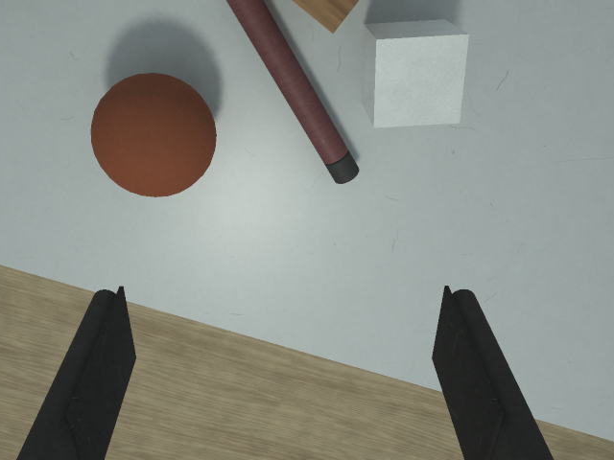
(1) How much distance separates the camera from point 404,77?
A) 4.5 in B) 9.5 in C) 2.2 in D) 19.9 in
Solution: B
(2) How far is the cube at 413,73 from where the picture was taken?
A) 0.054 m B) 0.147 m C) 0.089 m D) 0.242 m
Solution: D
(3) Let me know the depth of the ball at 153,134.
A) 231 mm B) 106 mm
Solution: A
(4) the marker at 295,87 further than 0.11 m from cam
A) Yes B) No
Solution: A
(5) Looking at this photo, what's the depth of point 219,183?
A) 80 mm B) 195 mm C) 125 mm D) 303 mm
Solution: D
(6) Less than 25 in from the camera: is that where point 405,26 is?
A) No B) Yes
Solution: B
